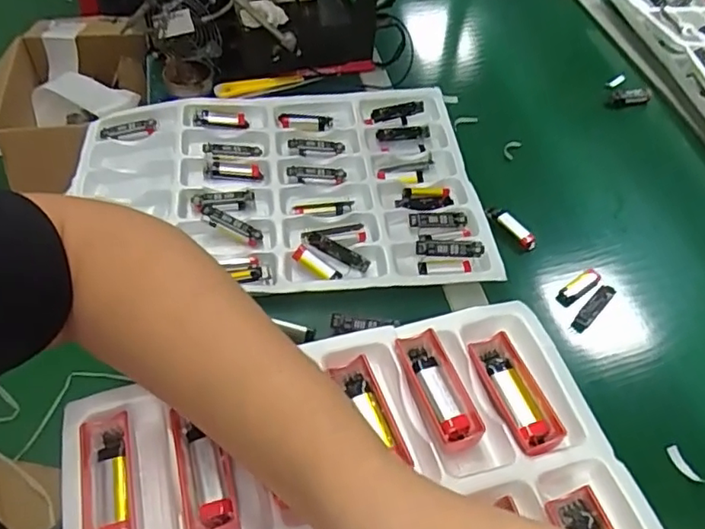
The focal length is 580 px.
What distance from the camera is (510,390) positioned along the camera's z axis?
0.38 metres

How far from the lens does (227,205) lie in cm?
65.7

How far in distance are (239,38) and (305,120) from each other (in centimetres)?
16.1

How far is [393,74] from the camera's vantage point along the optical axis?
0.90m

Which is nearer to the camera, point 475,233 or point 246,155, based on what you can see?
point 475,233

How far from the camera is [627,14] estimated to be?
1.01 m

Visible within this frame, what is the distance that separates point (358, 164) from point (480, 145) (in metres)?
0.18

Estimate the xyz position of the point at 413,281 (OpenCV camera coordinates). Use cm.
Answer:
(6.2, 1.7, 59.9)

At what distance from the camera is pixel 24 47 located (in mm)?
1681

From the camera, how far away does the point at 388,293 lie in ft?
1.96

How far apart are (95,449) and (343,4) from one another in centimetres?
68.6

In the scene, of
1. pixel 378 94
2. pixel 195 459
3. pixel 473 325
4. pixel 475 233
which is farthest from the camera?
pixel 378 94

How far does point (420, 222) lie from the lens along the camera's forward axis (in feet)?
2.15

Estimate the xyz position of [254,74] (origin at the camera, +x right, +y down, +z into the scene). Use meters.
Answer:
(-0.143, -0.277, 0.857)

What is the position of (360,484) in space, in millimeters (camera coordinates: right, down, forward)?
(3, 85, 225)

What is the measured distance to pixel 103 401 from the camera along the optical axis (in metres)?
0.35

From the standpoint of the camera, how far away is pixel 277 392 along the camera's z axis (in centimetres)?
25.3

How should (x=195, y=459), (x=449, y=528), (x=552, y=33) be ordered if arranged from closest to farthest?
(x=449, y=528) → (x=195, y=459) → (x=552, y=33)

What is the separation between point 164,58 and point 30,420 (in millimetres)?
944

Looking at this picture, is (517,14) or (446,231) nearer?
(446,231)

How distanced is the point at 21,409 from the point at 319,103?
1048 mm

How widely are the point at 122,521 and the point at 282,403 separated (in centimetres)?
13.5

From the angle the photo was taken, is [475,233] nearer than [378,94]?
Yes
